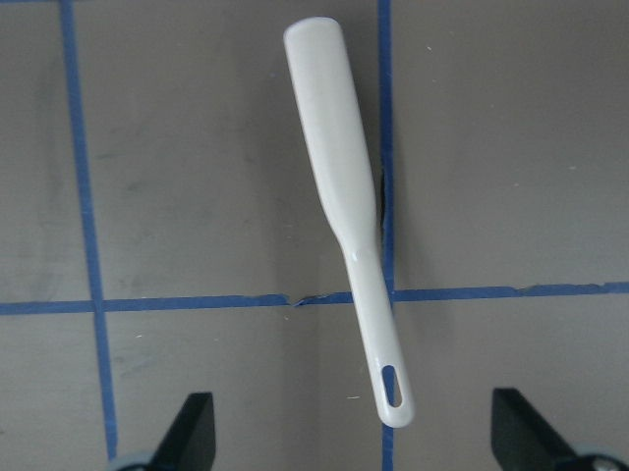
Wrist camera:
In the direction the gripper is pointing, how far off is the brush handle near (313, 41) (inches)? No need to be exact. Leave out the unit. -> 6
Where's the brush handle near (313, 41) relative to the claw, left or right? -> left
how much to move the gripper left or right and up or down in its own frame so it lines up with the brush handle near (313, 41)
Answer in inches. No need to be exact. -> left 1; up 7
